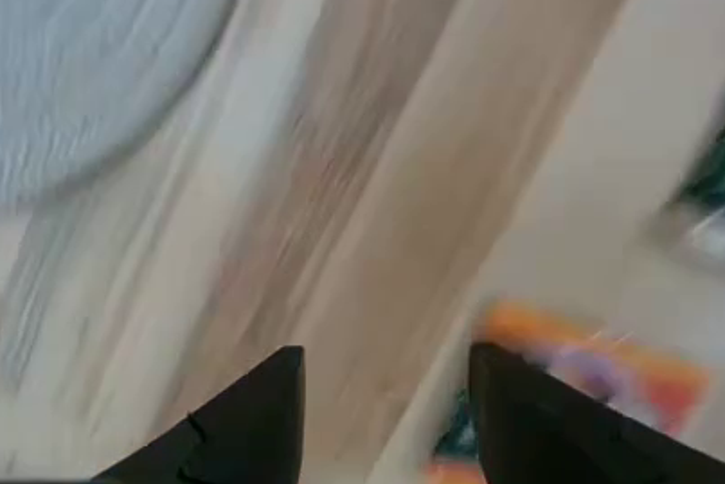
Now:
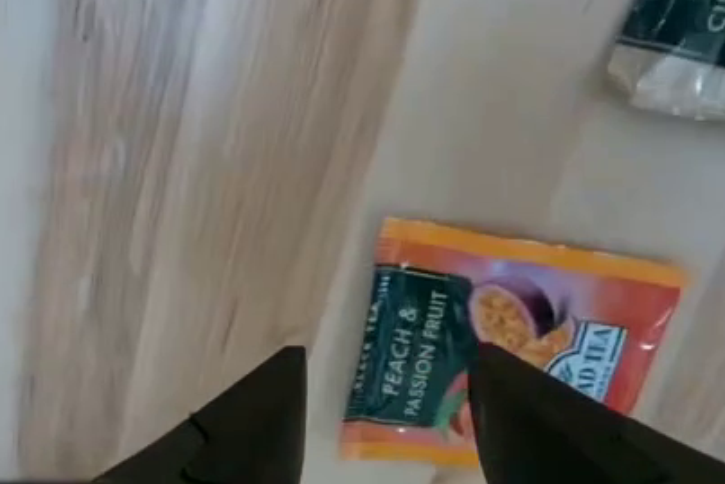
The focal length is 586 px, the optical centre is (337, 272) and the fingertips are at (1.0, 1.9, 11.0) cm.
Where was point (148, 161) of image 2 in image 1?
[326, 226]
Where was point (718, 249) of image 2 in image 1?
out of view
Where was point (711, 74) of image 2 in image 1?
out of view
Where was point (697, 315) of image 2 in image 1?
[712, 406]
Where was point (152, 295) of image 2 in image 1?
[298, 330]
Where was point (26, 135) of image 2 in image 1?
[237, 194]
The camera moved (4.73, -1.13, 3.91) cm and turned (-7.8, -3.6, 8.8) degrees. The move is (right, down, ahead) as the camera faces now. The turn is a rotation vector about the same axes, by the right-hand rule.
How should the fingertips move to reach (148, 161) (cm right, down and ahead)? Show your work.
Match in image 1: (326, 226)
Lens distortion: small
Without the rotation = (326, 226) rotated by (7.8, 3.6, -8.8) degrees = (350, 144)
Disparity in x = 350 - 148 = 202 px
Pixels from centre = 350 - 337 = 13 px
Depth = (focal length * move right - pixels from centre * move ahead) / disparity = (586 * 4.73 - 13 * 3.91) / 202 = (2771.78 - 50.83) / 202 = 2720.95 / 202 = 13.5 cm
Right of the camera = (x - centre x) * depth / focal length = (148 - 337) * 13.5 / 586 = -4.4 cm
Down from the camera = (y - centre y) * depth / focal length = (161 - 272) * 13.5 / 586 = -2.6 cm
From the fingertips = (right, down, depth) - fingertips = (-4.4, -2.6, 13.5) - (1.0, 1.9, 11.0) = (-5.4, -4.5, 2.5) cm
Between the fingers? no
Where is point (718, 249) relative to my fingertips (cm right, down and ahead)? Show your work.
Match in image 1: out of view, so can't triangulate
Depth ~ 14.2 cm
Right of the camera ~ 9.4 cm
Down from the camera ~ -0.6 cm
From the fingertips = (right, down, depth) - fingertips = (9.4, -0.6, 14.2) - (1.0, 1.9, 11.0) = (8.4, -2.5, 3.2) cm
Between the fingers? no
